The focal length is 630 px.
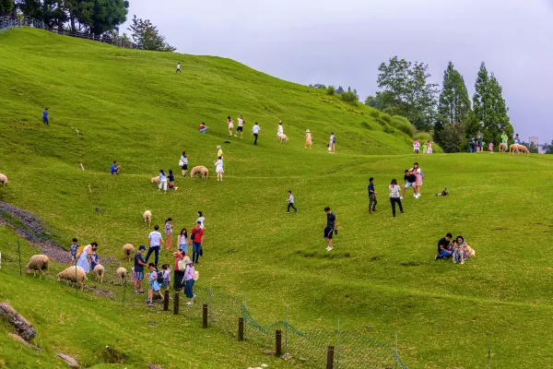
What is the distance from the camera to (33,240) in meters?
41.8

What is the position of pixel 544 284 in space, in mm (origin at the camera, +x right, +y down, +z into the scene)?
(13862, 5177, 32750)

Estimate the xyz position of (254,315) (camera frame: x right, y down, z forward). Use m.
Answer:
(-1.16, 6.96, 33.75)

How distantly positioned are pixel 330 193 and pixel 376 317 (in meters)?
25.8

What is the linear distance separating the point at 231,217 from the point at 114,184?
1259cm

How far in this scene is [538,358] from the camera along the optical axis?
2562cm

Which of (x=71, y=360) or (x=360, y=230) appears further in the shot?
(x=360, y=230)

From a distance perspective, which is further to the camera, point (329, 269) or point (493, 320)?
point (329, 269)

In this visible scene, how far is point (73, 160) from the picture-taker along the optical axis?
63.8m

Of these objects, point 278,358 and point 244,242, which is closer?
point 278,358

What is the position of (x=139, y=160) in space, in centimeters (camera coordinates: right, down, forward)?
(-1443, -257, 6669)

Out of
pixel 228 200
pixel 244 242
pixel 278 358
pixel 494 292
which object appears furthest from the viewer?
pixel 228 200

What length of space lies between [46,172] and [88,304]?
1219 inches

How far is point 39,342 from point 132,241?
26053mm

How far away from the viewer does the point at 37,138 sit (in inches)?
2584

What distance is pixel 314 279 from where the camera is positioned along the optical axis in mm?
37938

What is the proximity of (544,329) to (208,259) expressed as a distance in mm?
24304

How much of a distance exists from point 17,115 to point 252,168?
1047 inches

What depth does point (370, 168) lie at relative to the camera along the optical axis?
216ft

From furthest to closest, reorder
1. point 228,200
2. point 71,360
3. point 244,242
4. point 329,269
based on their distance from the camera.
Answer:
point 228,200 > point 244,242 > point 329,269 > point 71,360

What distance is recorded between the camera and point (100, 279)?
37000mm

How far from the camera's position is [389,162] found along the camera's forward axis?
6756 centimetres

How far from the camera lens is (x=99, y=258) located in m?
42.8
